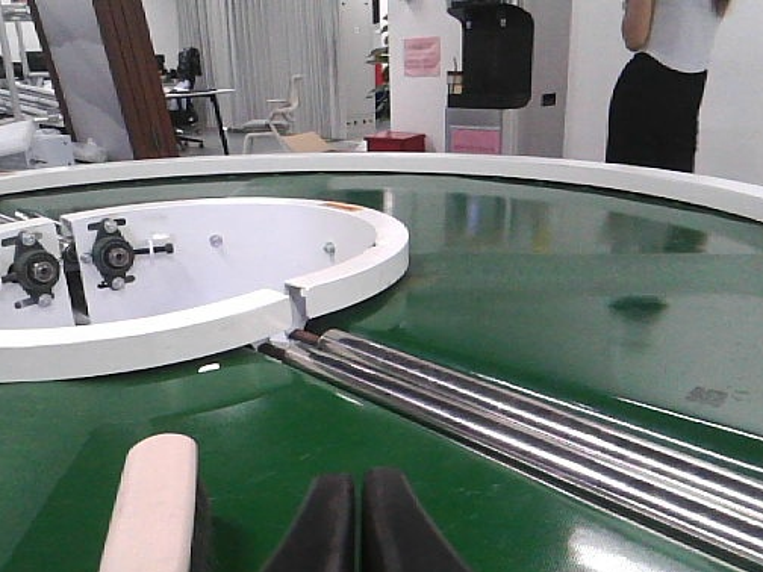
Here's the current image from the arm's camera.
Does reaching the broom @ [147, 553] mean moving the hand left or right?
left
The broom @ [147, 553]: how far above or below the gripper axis, as the wrist camera sees it (inches)?
down: 4.9
